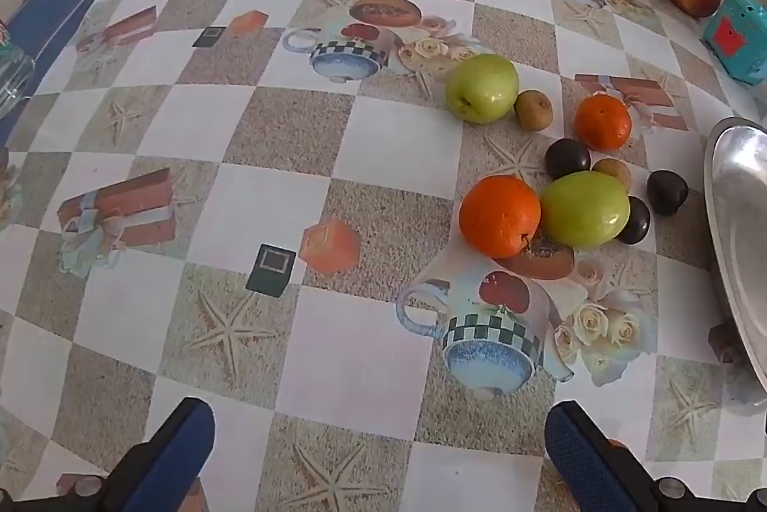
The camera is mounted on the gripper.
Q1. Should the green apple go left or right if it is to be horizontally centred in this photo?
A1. left

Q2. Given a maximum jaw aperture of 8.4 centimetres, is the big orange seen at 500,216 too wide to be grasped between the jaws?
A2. no

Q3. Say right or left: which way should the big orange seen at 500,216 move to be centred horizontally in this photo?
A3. left

